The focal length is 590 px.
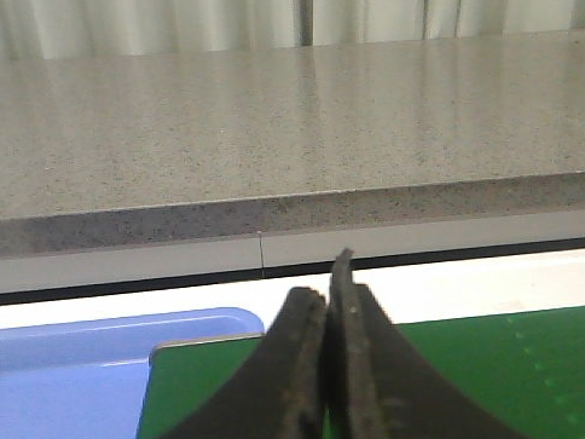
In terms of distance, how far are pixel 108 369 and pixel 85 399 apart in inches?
1.33

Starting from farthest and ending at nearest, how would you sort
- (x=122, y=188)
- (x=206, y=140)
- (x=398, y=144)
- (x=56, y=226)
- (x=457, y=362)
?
(x=206, y=140)
(x=398, y=144)
(x=122, y=188)
(x=56, y=226)
(x=457, y=362)

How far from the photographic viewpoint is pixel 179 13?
43.20 inches

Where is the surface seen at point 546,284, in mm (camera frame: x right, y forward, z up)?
(248, 571, -64)

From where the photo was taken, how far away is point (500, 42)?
1.037m

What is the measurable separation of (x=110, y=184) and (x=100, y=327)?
0.163 m

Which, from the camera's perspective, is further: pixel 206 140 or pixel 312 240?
pixel 206 140

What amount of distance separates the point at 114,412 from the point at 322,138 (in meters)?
0.366

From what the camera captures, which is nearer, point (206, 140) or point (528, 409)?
point (528, 409)

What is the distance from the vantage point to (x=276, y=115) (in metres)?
0.775

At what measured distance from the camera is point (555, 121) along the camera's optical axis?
67.8 cm

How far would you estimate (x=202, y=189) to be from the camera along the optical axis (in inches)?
23.35

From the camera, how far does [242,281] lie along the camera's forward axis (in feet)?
2.053

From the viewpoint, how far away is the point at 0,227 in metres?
0.568

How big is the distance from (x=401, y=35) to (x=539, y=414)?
0.894m

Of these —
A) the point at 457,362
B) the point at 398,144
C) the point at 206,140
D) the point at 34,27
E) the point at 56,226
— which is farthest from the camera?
the point at 34,27

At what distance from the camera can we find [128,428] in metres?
0.461

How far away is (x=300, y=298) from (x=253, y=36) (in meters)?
1.084

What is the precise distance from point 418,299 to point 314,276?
0.111 m

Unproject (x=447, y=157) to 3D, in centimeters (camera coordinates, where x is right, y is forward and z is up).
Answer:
(16.4, 61.6, 6.5)

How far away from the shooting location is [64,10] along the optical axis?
1077mm

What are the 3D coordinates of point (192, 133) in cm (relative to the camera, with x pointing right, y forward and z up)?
(-12.3, 73.6, 10.6)
